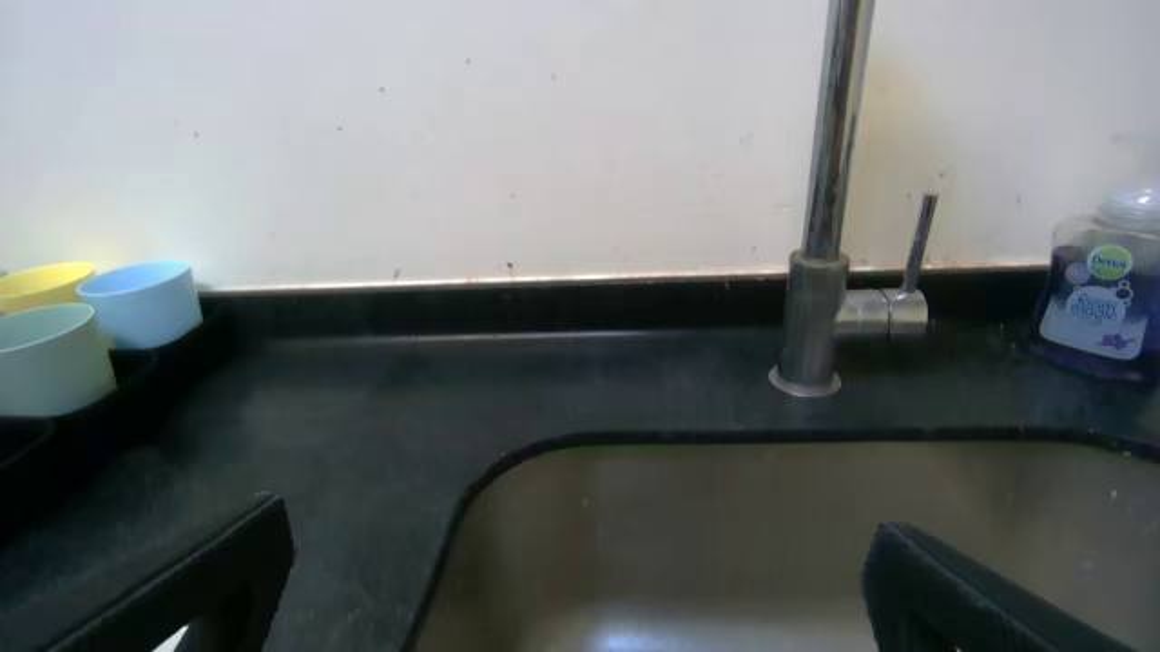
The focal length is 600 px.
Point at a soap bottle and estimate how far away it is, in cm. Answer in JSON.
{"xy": [1097, 308], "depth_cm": 39.3}
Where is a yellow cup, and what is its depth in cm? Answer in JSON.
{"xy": [42, 287], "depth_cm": 49.0}
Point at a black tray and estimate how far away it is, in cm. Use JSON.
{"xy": [58, 451], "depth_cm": 35.0}
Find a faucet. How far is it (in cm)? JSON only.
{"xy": [831, 310], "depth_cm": 38.1}
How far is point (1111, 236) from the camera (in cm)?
38.2
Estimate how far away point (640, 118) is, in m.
0.451
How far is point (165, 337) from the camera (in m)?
0.465
